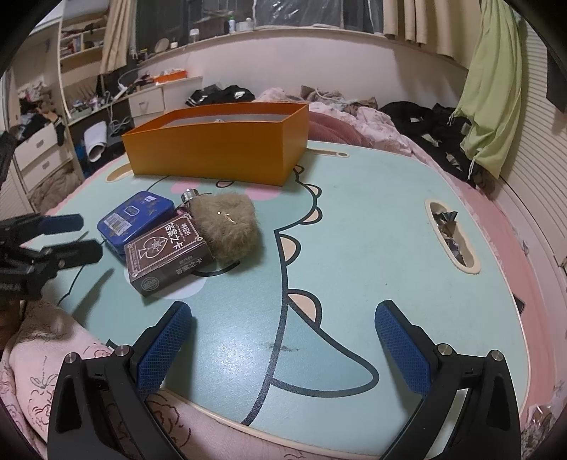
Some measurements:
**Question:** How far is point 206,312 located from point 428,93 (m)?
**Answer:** Best guess: 1.462 m.

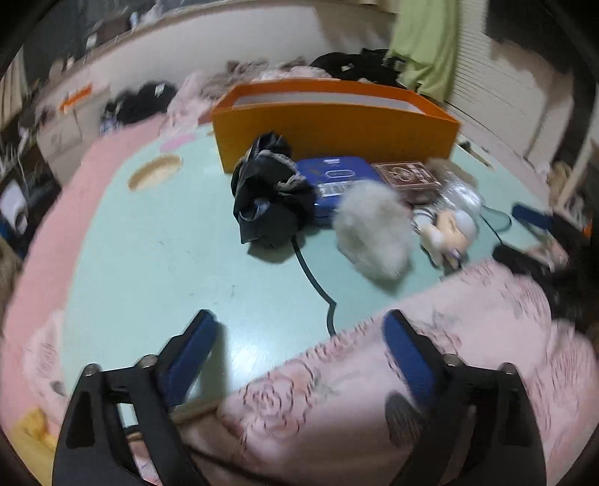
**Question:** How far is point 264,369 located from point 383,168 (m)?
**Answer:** Best guess: 0.173 m.

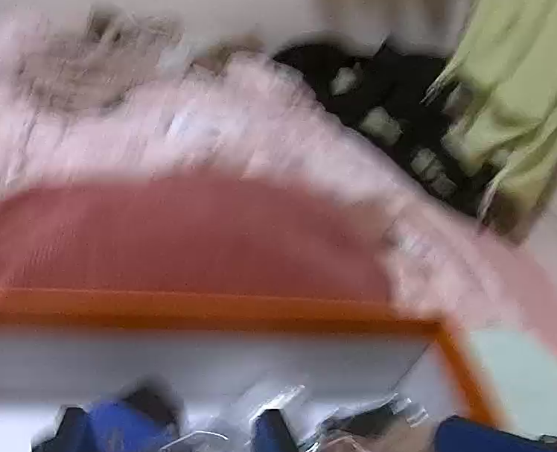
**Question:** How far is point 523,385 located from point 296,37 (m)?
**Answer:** Best guess: 1.107 m.

